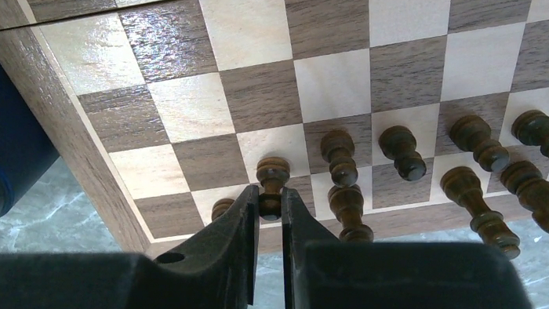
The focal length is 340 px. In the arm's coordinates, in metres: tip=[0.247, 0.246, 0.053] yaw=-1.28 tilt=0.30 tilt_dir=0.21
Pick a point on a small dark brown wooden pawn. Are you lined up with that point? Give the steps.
Small dark brown wooden pawn: pixel (532, 129)
Where the gripper would land: (273, 173)
Gap right in the picture ≈ 0.116 m
Gap up in the picture ≈ 0.024 m
Picture right, in the arm's axes = (cos(yaw), sin(yaw)) = (cos(-1.28), sin(-1.28)) = (0.287, -0.958)
Picture up, in the arm's axes = (-sin(yaw), cos(yaw)) = (0.958, 0.287)
Move = gap right × picture right + gap up × picture up = 0.116 × (0.287, -0.958) + 0.024 × (0.958, 0.287) = (0.056, -0.104) m
Goal = tip + move = (0.247, 0.246) + (0.056, -0.104) = (0.303, 0.142) m
Length of the move = √(0.056² + (-0.104)²) = 0.118 m
Lined up (within 0.02 m)? 0.118 ≥ 0.02, so no
